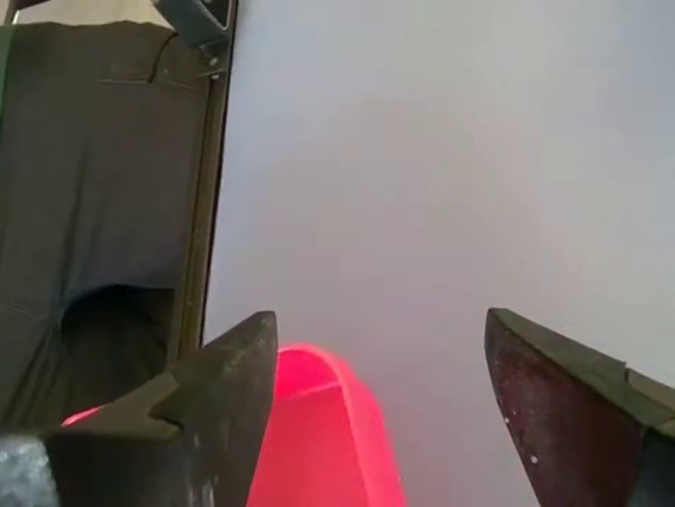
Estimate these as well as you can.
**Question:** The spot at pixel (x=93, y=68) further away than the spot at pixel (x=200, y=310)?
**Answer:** Yep

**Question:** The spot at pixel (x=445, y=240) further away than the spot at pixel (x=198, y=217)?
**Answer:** Nope

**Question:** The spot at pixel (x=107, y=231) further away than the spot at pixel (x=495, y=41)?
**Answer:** Yep

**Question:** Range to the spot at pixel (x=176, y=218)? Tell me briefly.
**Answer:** The depth of the spot at pixel (x=176, y=218) is 0.289 metres.

